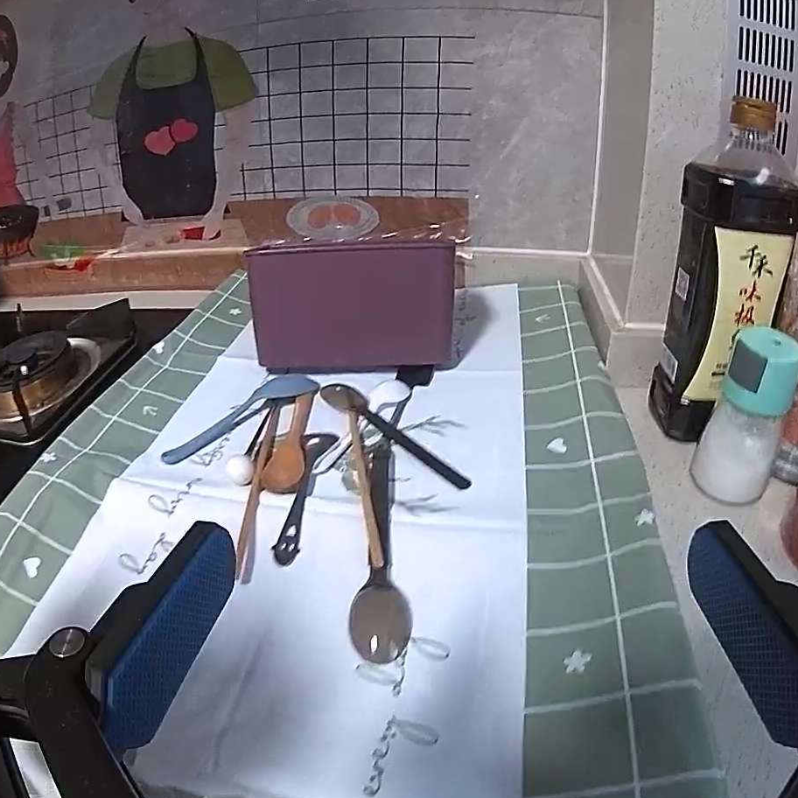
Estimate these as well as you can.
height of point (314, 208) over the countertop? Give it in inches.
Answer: 4.2
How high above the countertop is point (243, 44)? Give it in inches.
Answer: 12.6
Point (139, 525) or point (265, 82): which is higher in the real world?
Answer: point (265, 82)
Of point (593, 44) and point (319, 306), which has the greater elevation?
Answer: point (593, 44)
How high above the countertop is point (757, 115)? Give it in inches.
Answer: 10.0
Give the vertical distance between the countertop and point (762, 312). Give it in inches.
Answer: 4.6
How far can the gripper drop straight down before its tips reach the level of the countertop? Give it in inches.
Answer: 6.0
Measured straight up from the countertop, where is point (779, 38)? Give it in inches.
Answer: 12.9
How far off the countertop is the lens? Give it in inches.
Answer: 9.7
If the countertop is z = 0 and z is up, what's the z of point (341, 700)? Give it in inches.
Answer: 0.0
